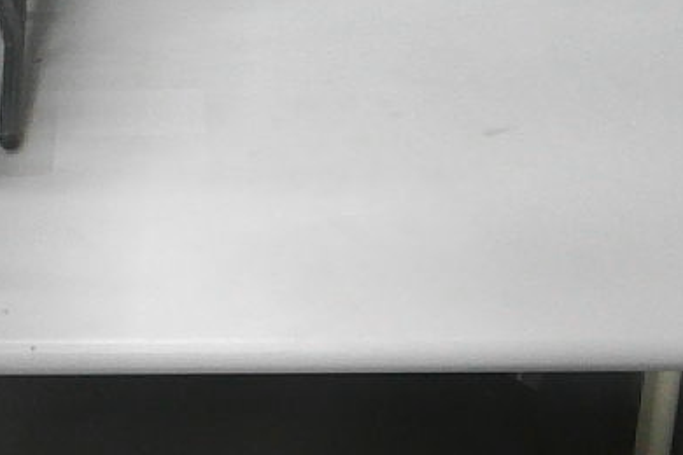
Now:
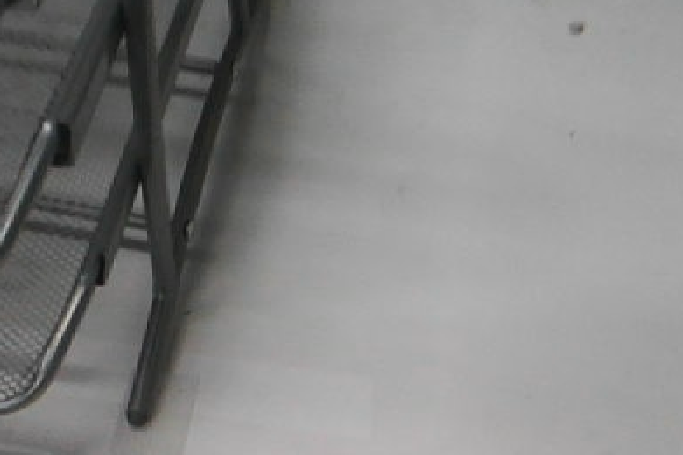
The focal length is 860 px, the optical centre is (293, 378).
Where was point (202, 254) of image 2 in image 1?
[43, 16]
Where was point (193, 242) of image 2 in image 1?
[32, 3]
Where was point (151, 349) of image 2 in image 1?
[10, 86]
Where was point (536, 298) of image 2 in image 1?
[329, 10]
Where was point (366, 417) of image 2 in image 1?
[200, 117]
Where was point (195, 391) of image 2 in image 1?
[55, 118]
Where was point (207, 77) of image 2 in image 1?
out of view
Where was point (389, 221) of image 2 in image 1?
out of view
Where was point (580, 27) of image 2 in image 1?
out of view
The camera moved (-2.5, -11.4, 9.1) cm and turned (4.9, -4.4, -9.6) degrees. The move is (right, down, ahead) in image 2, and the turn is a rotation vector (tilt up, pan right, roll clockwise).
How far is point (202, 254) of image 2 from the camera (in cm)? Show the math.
In image 1: (43, 16)
Lens distortion: small
Without the rotation = (43, 16) rotated by (-4.9, 4.4, 9.6) degrees = (174, 75)
Disparity in y = 75 - 254 = -179 px
Pixels from centre = 75 - 378 = -303 px
Depth = (focal length × move down - pixels from centre × move ahead) / disparity = (860 × (-11.4) - (-303) × 9.1) / (-179) = (-9804 - (-2757.3)) / (-179) = -7046.7 / (-179) = 39.4 cm
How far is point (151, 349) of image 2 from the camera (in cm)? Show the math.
In image 1: (10, 86)
Lens distortion: small
Without the rotation = (10, 86) rotated by (-4.9, 4.4, 9.6) degrees = (131, 135)
Disparity in y = 135 - 349 = -214 px
Pixels from centre = 135 - 378 = -243 px
Depth = (focal length × move down - pixels from centre × move ahead) / disparity = (860 × (-11.4) - (-243) × 9.1) / (-214) = (-9804 - (-2211.3)) / (-214) = -7592.7 / (-214) = 35.5 cm
